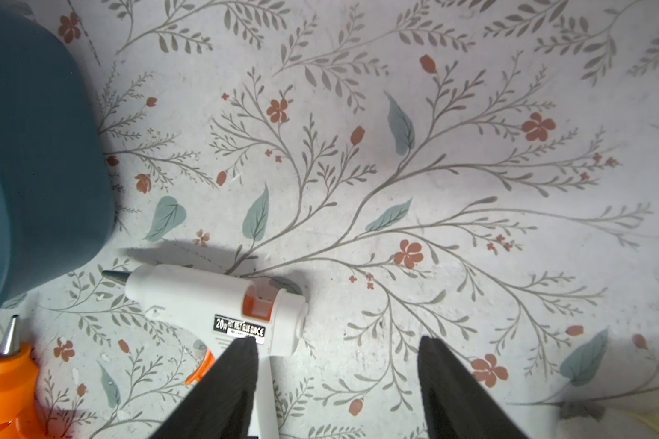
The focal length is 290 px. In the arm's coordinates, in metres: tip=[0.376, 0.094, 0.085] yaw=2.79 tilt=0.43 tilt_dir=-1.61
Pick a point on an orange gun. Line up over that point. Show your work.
Orange gun: pixel (4, 430)
Where the gripper would land: (356, 278)
Error right in the picture ≈ -0.231 m
Error up in the picture ≈ -0.103 m
Picture right, in the arm's axes = (cos(yaw), sin(yaw)) = (cos(2.79), sin(2.79)) = (-0.939, 0.344)
Picture up, in the arm's axes = (-sin(yaw), cos(yaw)) = (-0.344, -0.939)
Move = error right · picture right + error up · picture up = -0.231 · (-0.939, 0.344) + (-0.103) · (-0.344, -0.939) = (0.252, 0.017) m
Target = tip + move = (0.376, 0.094) + (0.252, 0.017) = (0.628, 0.111) m
Length of the move = √(0.252² + 0.017²) = 0.253 m
Lined up before moving (within 0.02 m)? 0.253 ≥ 0.02, so no
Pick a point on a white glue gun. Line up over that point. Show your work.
White glue gun: pixel (224, 307)
Where the gripper would land: (356, 278)
Error right in the picture ≈ -0.070 m
Error up in the picture ≈ -0.012 m
Picture right, in the arm's axes = (cos(yaw), sin(yaw)) = (cos(2.79), sin(2.79)) = (-0.939, 0.344)
Picture up, in the arm's axes = (-sin(yaw), cos(yaw)) = (-0.344, -0.939)
Move = error right · picture right + error up · picture up = -0.070 · (-0.939, 0.344) + (-0.012) · (-0.344, -0.939) = (0.070, -0.013) m
Target = tip + move = (0.376, 0.094) + (0.070, -0.013) = (0.446, 0.081) m
Length of the move = √(0.070² + (-0.013)²) = 0.071 m
Lined up before moving (within 0.02 m)? 0.071 ≥ 0.02, so no
